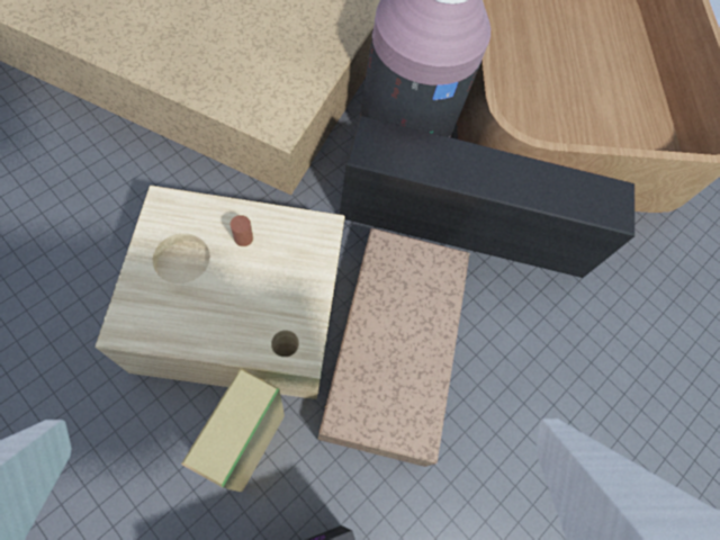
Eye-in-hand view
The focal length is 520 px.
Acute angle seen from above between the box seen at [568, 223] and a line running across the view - 12 degrees
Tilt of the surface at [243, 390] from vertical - 90 degrees
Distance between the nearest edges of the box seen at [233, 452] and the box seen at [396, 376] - 18 mm
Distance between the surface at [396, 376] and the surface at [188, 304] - 95 mm
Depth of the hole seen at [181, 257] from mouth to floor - 8 mm
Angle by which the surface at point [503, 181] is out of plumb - 90 degrees
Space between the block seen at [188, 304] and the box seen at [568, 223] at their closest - 23 mm
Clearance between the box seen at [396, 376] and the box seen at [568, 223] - 14 mm
